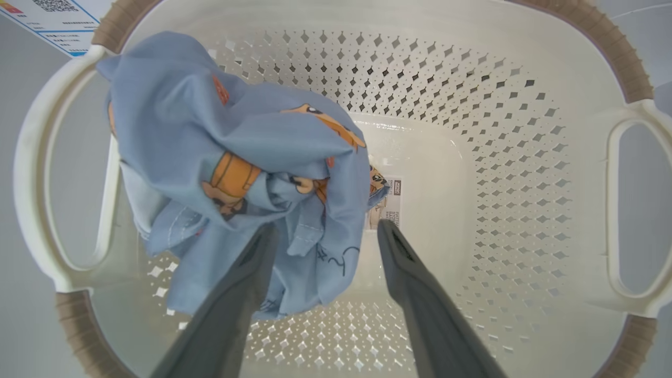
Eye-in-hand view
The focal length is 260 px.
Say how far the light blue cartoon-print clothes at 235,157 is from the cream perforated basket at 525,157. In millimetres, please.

209 mm

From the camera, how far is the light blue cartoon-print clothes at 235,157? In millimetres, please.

98 mm

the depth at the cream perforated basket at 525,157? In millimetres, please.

196 mm

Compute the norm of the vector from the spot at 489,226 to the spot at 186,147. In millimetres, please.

241 mm

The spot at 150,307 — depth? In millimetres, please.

137 mm

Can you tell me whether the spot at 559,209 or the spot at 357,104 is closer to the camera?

the spot at 559,209

